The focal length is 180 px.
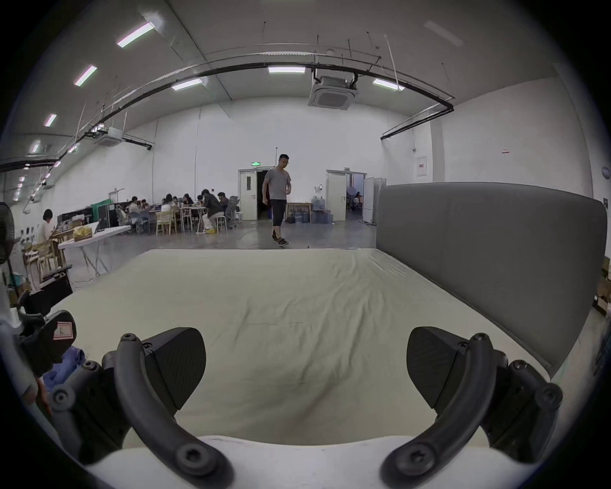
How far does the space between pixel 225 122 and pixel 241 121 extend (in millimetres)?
667

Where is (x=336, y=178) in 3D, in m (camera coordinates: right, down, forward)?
(1.292, -2.734, 7.074)

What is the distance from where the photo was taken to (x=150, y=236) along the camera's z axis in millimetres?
4196

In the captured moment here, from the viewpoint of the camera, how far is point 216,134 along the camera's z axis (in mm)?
6016

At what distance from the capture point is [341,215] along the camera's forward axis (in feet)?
24.428

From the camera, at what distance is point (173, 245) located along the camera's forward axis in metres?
3.358

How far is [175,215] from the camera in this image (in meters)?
4.553

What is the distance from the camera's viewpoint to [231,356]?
37.9 centimetres

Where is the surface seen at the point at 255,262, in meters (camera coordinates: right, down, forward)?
(-0.304, 0.106, 1.063)

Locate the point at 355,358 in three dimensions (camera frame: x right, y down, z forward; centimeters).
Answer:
(12.7, 28.7, 38.8)

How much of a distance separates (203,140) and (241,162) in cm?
206.9

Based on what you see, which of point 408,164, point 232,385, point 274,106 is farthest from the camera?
point 408,164

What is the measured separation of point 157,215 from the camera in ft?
13.611

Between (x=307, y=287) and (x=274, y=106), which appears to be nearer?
(x=307, y=287)

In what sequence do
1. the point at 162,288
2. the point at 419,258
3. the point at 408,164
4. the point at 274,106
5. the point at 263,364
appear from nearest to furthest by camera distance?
1. the point at 263,364
2. the point at 162,288
3. the point at 419,258
4. the point at 274,106
5. the point at 408,164

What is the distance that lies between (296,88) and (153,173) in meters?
7.197

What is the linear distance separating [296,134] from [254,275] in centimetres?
722.4

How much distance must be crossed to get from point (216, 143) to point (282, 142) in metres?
2.778

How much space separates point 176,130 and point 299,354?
30.846 ft

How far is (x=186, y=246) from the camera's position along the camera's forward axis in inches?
127.76

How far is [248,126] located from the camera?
20.077 ft

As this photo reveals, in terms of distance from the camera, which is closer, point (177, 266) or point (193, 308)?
point (193, 308)

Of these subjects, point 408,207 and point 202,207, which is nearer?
point 408,207
